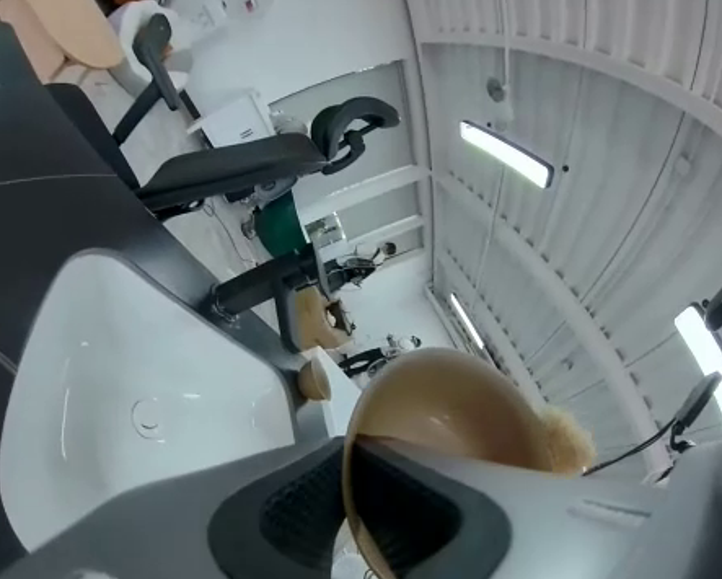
Looking at the surface at (286, 118) and the surface at (194, 121), the one further back is the surface at (286, 118).
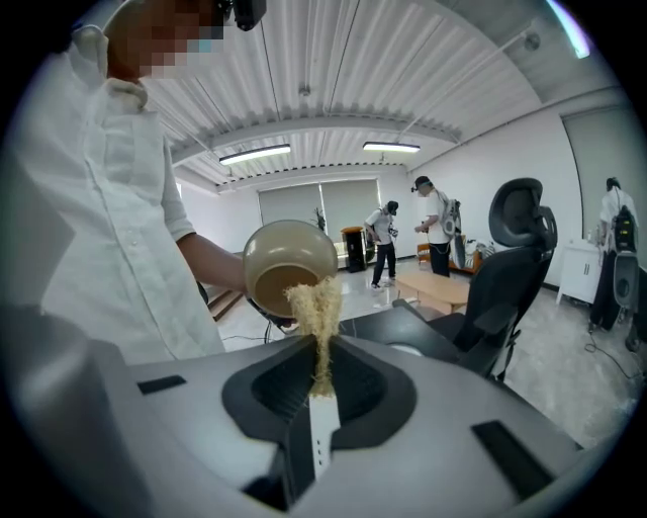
Looking at the surface at (456, 190) and the surface at (282, 228), the one further back is the surface at (456, 190).
